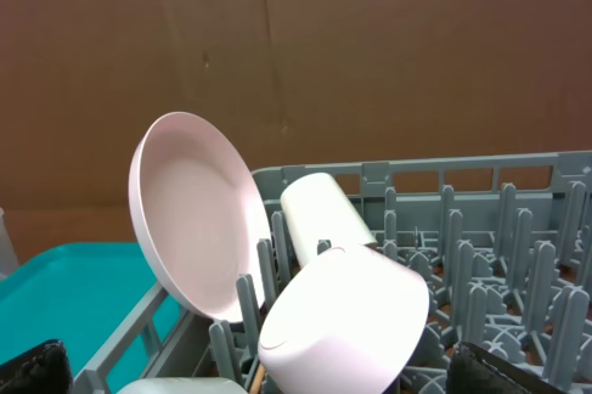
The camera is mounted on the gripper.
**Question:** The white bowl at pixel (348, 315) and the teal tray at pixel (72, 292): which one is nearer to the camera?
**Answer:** the white bowl

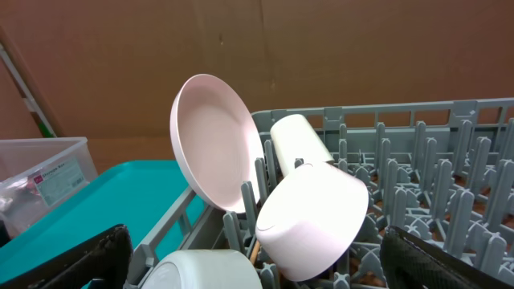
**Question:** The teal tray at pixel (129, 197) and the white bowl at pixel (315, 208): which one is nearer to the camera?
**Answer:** the white bowl

